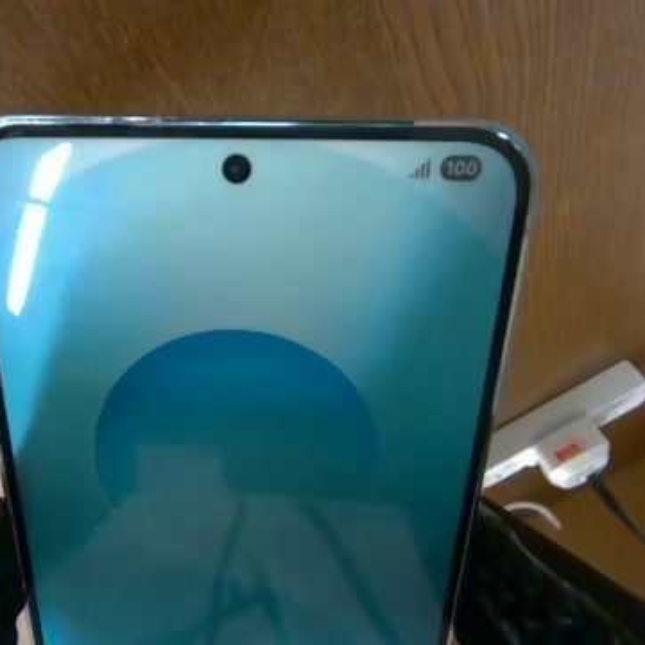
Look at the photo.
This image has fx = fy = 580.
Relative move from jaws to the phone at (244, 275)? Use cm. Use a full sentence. Getting the fingertips onto the phone at (244, 275) requires moving 0.1 centimetres to the right, 4.6 centimetres up and 0.3 centimetres back.
